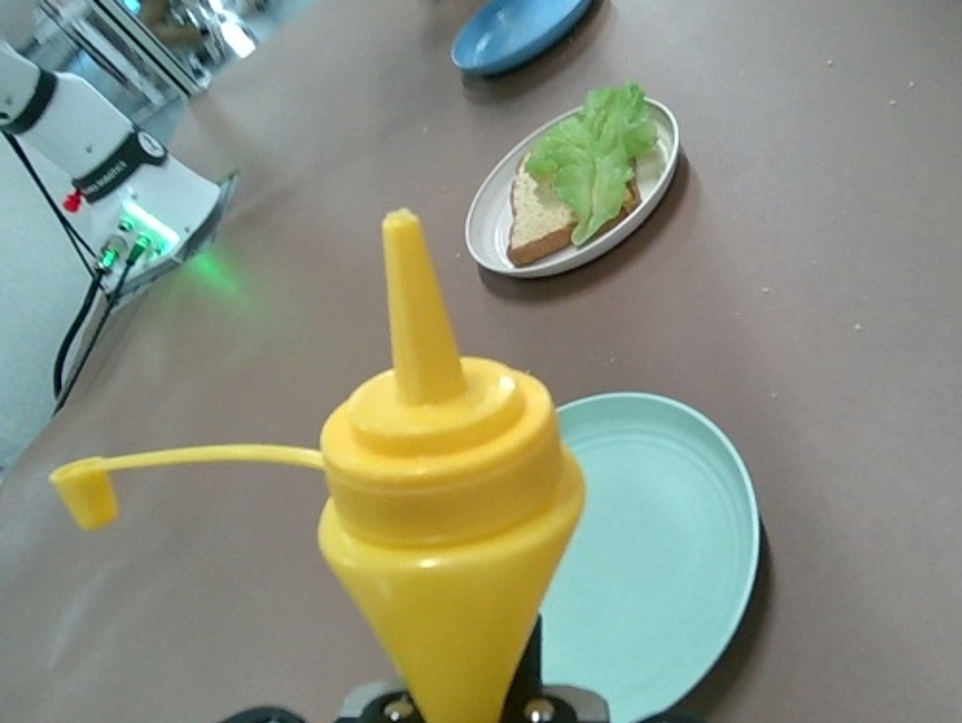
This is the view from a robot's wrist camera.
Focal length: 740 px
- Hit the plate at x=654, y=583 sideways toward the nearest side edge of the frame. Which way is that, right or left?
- Right.
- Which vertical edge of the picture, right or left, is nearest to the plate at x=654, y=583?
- Right.
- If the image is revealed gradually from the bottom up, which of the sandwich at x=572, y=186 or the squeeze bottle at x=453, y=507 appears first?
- The squeeze bottle.
